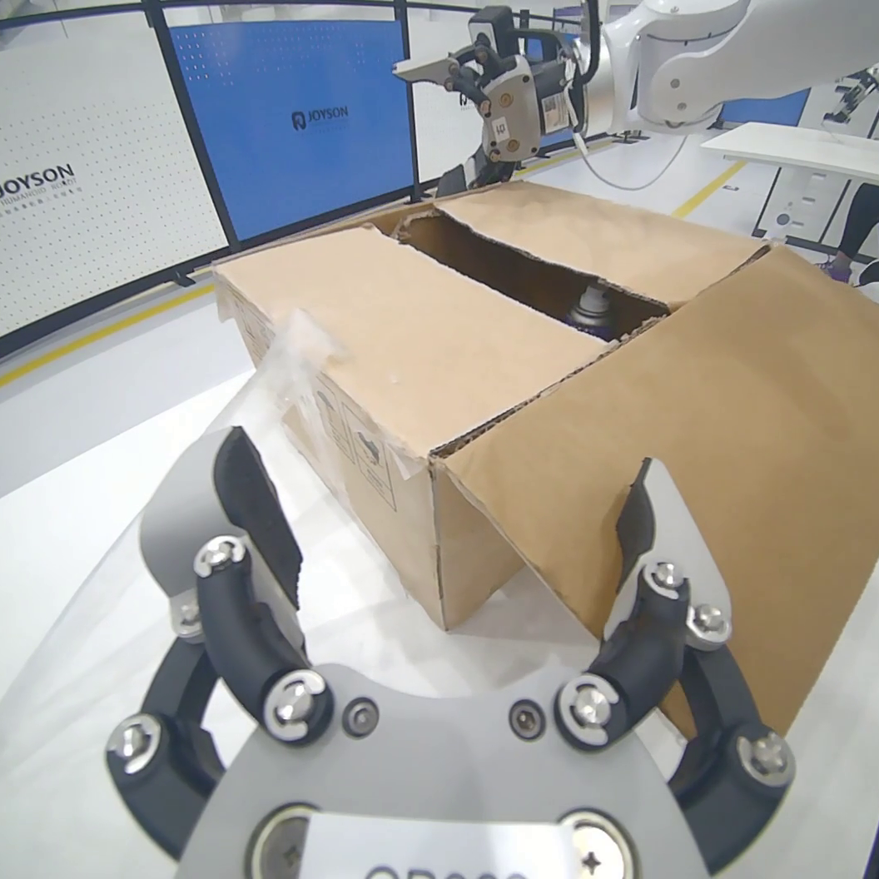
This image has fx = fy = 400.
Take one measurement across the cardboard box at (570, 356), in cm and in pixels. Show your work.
True size ≈ 29.0 cm
Opposite edges: (502, 584), (617, 204)
Size in pixels = sqrt((617 - 502)^2 + (584 - 204)^2) = 397 px
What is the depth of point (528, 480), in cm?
12.8
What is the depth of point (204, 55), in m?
1.675
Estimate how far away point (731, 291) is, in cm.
20.3
